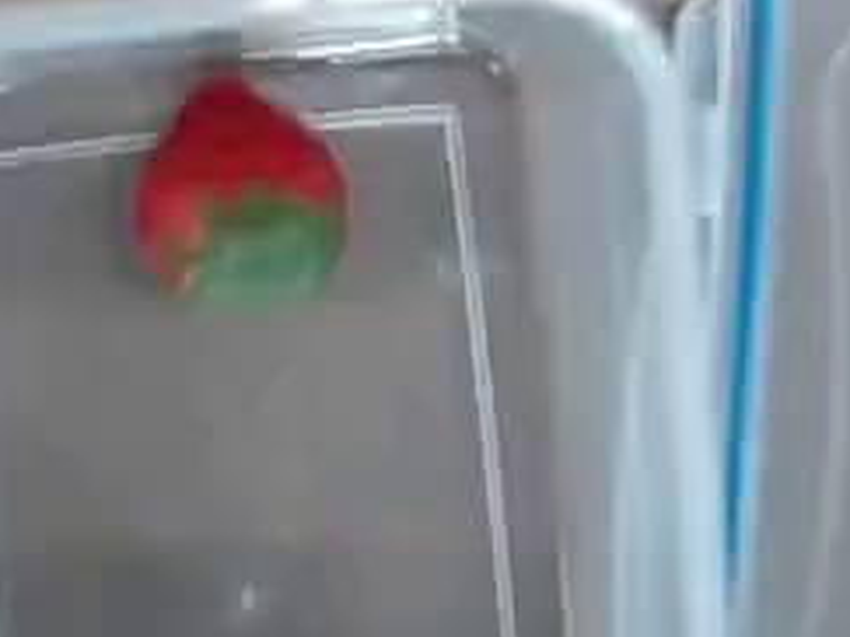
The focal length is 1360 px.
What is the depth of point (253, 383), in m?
0.226
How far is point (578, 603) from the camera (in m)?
0.235
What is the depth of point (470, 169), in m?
0.221
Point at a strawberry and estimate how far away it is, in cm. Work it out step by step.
Pixel: (236, 183)
Edge pixels: (153, 143), (327, 274)
Size in the image = √((327 − 153)² + (274 − 143)²) = 218 px
Physical size ≈ 3.1 cm
Distance from the camera = focal length × physical size ÷ size in the image = 1360 × 3.1 ÷ 218 = 19.3 cm
